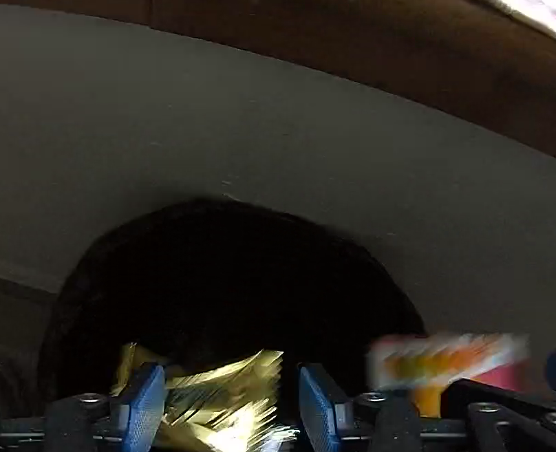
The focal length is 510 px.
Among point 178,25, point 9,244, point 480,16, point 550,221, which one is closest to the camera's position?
point 480,16

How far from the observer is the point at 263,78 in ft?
0.79

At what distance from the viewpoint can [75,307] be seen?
0.993 feet

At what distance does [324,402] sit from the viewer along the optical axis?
111mm

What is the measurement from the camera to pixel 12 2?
18.0 centimetres

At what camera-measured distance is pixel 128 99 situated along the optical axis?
10.63 inches

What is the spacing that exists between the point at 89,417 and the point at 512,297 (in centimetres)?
42.0

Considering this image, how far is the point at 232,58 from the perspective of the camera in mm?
233

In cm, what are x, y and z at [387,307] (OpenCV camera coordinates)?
(8.0, 5.9, 36.8)

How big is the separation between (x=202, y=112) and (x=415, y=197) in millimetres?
140

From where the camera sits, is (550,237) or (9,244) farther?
(9,244)

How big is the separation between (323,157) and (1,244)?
407 mm

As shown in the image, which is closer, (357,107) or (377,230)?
(357,107)

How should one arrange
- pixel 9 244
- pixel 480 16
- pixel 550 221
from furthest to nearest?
1. pixel 9 244
2. pixel 550 221
3. pixel 480 16

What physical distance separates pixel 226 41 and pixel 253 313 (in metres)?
0.27

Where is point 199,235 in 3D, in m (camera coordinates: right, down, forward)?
(-0.056, 0.007, 0.364)

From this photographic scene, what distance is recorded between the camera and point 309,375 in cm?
13.0

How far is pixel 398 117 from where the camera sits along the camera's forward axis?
25.1 centimetres

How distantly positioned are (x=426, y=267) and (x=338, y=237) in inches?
3.38

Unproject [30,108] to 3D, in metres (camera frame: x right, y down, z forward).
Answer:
(-0.152, -0.075, 0.287)

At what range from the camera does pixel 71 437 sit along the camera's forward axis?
0.08 metres

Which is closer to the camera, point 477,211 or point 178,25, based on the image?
point 178,25

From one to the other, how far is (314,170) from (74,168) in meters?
0.17
